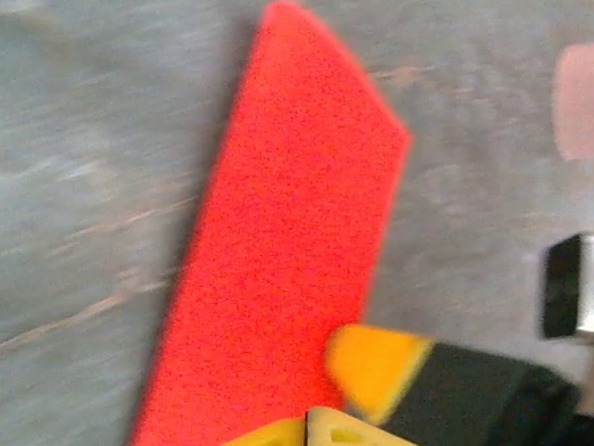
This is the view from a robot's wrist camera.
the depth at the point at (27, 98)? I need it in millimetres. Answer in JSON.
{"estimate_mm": 115}
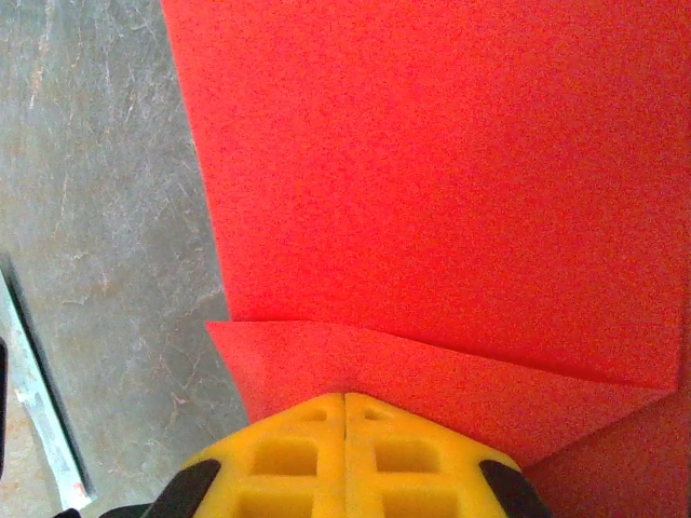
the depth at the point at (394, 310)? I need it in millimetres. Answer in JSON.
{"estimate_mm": 77}
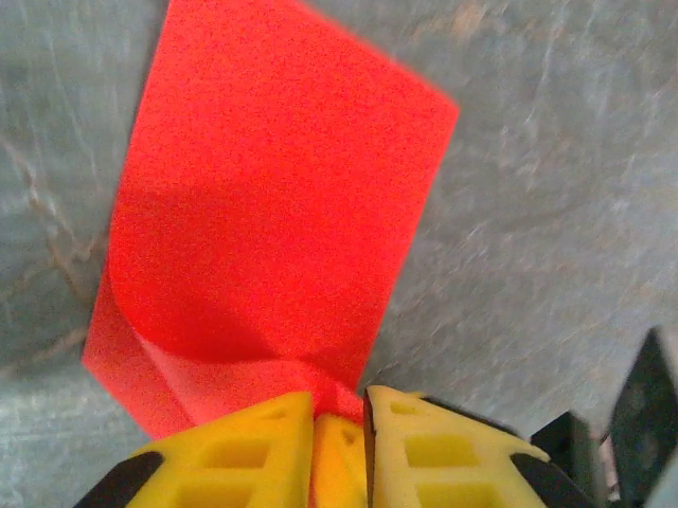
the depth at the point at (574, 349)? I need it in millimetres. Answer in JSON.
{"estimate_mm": 299}
